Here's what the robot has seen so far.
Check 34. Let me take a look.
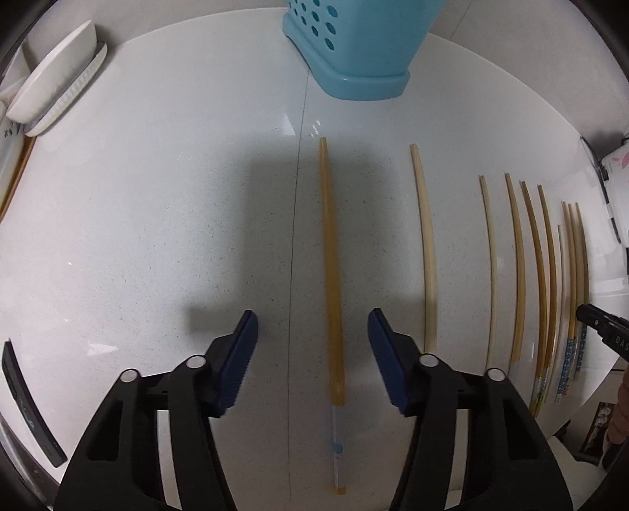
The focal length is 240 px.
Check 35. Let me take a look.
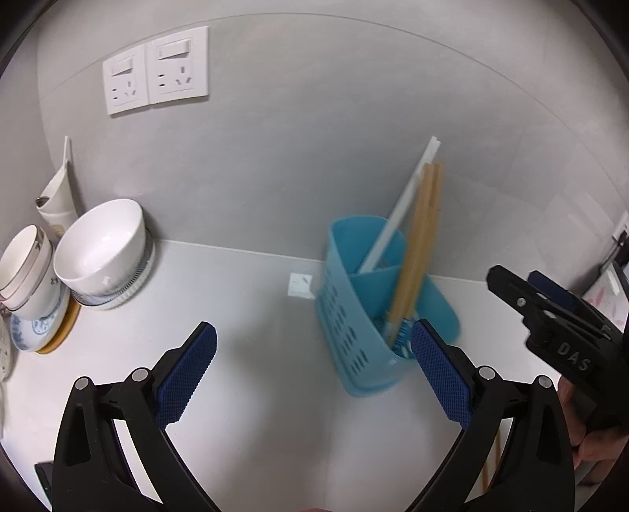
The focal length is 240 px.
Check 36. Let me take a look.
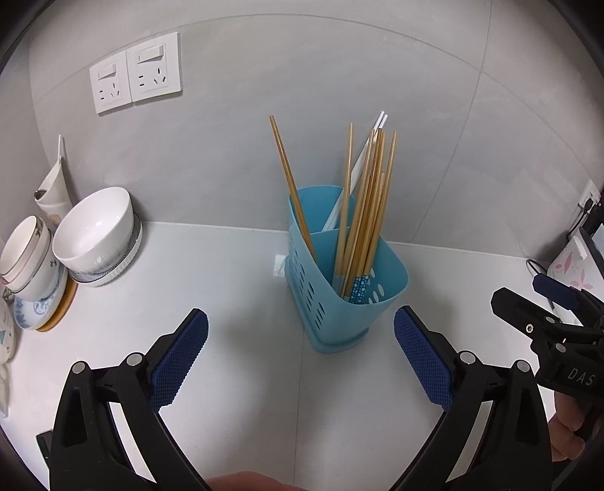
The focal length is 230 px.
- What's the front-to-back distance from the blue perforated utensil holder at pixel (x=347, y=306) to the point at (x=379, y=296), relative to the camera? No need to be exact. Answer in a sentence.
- Along the optical axis, the point at (x=379, y=296) is offset behind the blue perforated utensil holder at pixel (x=347, y=306) by 0.06 meters.
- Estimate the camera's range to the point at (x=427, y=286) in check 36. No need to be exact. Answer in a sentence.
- The point at (x=427, y=286) in check 36 appears at a camera distance of 0.35 meters.
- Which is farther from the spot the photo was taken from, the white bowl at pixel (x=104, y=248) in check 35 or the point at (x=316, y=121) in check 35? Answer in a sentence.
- Between the white bowl at pixel (x=104, y=248) in check 35 and the point at (x=316, y=121) in check 35, the more distant from the lens is the white bowl at pixel (x=104, y=248) in check 35.
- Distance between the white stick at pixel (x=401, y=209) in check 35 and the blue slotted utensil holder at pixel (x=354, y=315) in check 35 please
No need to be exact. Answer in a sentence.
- Between the white stick at pixel (x=401, y=209) in check 35 and the blue slotted utensil holder at pixel (x=354, y=315) in check 35, the distance is 0.13 meters.
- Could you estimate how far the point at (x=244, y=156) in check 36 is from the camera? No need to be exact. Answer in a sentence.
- From the lens, the point at (x=244, y=156) in check 36 is about 0.30 meters away.
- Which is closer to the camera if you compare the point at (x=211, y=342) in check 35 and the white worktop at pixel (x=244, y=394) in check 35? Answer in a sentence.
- Comparing the point at (x=211, y=342) in check 35 with the white worktop at pixel (x=244, y=394) in check 35, the nearer to the camera is the point at (x=211, y=342) in check 35.
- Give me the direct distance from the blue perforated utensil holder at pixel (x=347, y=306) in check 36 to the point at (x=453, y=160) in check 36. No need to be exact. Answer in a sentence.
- Going straight from the blue perforated utensil holder at pixel (x=347, y=306) in check 36 to the point at (x=453, y=160) in check 36 covers 0.28 meters.
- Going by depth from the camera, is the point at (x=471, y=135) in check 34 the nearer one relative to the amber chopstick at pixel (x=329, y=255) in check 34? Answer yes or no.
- no
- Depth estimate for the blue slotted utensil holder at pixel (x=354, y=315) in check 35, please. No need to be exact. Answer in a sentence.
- The distance from the camera to the blue slotted utensil holder at pixel (x=354, y=315) in check 35 comes out to 0.20 meters.
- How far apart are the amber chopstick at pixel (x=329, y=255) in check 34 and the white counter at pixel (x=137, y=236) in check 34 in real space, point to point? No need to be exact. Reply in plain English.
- Straight-line distance, the amber chopstick at pixel (x=329, y=255) in check 34 to the white counter at pixel (x=137, y=236) in check 34: 0.13 meters.
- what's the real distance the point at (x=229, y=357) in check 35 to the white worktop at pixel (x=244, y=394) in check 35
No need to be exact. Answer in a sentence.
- The real-world distance between the point at (x=229, y=357) in check 35 and the white worktop at pixel (x=244, y=394) in check 35 is approximately 0.05 meters.
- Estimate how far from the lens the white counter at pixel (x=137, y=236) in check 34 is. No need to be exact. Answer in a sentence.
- The z-distance from the camera to the white counter at pixel (x=137, y=236) in check 34 is 0.13 meters.
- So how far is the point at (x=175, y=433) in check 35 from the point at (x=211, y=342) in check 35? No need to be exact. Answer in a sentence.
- Between the point at (x=175, y=433) in check 35 and the point at (x=211, y=342) in check 35, the distance is 0.21 meters.
